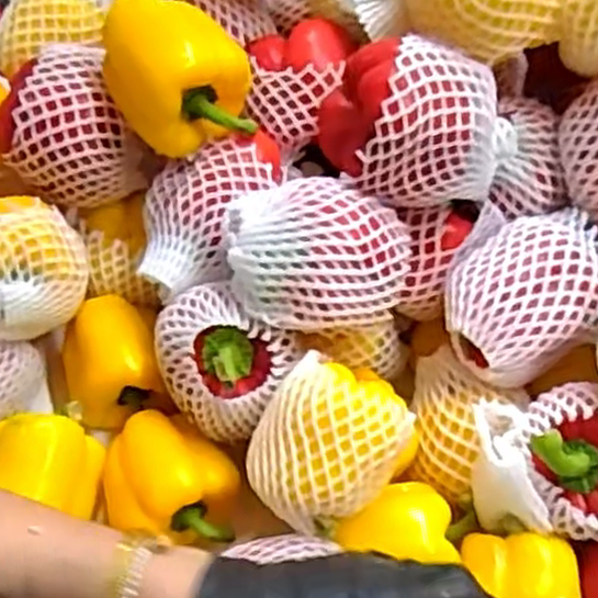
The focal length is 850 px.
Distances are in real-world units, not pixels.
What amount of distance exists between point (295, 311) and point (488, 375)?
0.435 ft

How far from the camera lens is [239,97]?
1.895 feet

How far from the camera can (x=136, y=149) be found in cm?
60.4

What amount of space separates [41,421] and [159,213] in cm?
16.0

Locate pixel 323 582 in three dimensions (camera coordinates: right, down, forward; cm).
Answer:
(1.1, 12.7, 37.1)

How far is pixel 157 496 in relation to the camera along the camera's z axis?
527mm

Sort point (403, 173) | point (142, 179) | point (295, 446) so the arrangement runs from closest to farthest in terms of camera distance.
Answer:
point (295, 446), point (403, 173), point (142, 179)

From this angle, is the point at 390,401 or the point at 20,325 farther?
the point at 20,325

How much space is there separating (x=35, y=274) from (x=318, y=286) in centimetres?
19.6

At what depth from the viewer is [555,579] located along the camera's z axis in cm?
49.7

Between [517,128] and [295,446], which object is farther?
[517,128]

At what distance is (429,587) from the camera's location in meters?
0.365

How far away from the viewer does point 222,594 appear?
14.37 inches

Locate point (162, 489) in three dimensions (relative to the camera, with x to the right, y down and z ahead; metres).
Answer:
(-0.087, 0.122, 0.528)

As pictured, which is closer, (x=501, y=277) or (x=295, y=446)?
(x=295, y=446)

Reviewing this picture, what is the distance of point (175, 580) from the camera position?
0.367m

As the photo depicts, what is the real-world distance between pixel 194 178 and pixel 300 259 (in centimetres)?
11.2

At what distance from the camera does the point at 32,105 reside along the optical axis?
57.4 cm

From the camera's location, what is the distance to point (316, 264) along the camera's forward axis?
506 millimetres

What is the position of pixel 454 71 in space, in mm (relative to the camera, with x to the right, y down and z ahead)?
(91, -133, 517)

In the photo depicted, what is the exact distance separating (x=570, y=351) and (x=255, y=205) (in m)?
0.232

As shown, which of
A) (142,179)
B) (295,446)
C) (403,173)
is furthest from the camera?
(142,179)

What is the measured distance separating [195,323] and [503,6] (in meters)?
0.261
